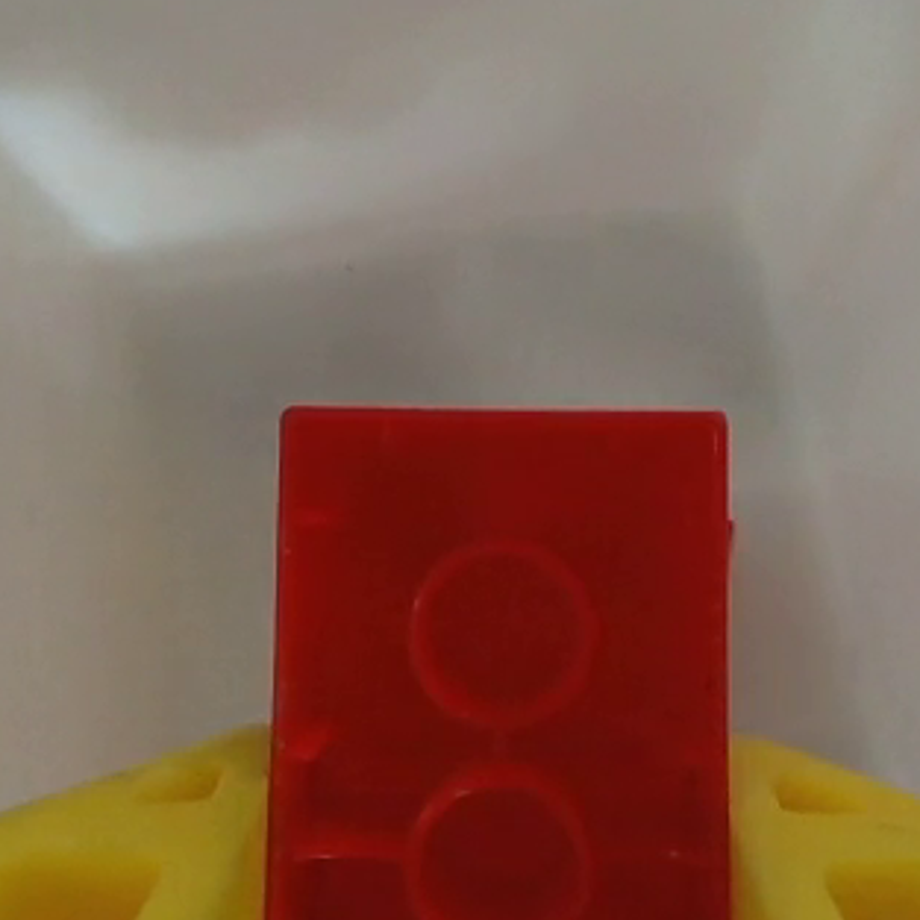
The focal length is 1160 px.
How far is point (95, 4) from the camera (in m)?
0.12
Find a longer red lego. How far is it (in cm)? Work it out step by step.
Position in the image: (501, 856)
Edges: (274, 727), (727, 727)
Span in the image = 727 - 274 = 453 px
True span ≈ 3.0 cm
Distance from the camera = focal length × true span / span in the image = 1160 × 3.0 / 453 = 7.7 cm
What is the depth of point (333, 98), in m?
0.14
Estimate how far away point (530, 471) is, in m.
0.08
